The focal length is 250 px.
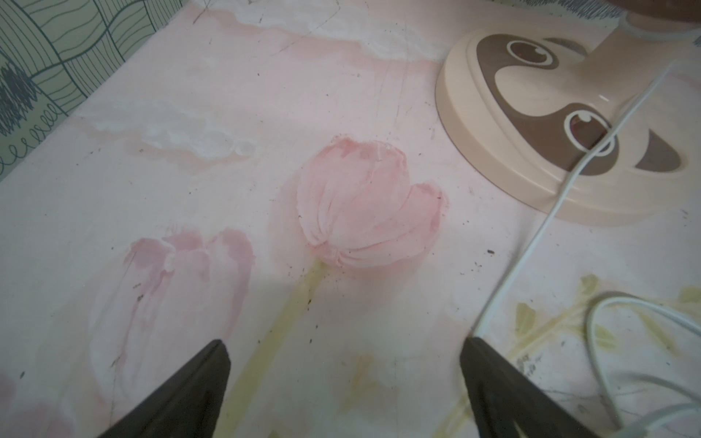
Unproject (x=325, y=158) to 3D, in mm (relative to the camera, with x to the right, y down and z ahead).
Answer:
(-17, -41, 197)

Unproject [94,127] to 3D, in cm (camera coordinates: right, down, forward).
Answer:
(-20.0, -6.4, 19.5)

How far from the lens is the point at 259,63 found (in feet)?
0.793

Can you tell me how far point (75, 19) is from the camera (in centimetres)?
22.7

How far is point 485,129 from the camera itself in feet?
0.637

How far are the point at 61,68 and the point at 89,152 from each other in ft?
0.377

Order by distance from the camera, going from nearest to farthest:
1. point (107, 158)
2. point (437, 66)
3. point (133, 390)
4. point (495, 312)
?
point (133, 390) → point (495, 312) → point (107, 158) → point (437, 66)

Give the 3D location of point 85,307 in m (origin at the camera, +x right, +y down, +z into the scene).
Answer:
(-0.149, 0.051, 0.140)

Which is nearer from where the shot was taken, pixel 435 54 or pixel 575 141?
pixel 575 141

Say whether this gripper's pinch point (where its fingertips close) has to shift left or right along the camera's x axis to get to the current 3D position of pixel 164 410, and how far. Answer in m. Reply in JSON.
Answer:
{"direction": "left", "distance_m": 0.048}

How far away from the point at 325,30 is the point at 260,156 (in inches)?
6.89

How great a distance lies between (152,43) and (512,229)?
362 millimetres

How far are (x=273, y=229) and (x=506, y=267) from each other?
0.529 feet

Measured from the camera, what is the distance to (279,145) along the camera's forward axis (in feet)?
0.654

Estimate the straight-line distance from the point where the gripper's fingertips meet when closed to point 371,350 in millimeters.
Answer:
52

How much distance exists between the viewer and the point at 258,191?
0.590ft

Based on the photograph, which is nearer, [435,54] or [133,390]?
[133,390]

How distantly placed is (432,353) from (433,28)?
32.2 cm

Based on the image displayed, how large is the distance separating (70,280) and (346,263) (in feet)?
0.541

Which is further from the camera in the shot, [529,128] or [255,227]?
[529,128]

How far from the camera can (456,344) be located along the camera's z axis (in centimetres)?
14.5

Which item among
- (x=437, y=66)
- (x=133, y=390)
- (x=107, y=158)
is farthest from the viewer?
(x=437, y=66)

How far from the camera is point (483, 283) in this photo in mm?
162

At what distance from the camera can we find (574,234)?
18.3 centimetres

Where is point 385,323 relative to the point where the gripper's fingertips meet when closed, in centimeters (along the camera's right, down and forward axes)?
(2.4, 1.1, 5.2)

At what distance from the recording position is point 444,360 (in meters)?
0.141

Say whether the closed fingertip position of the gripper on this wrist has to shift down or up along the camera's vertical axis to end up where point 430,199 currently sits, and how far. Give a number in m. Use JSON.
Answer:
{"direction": "up", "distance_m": 0.061}
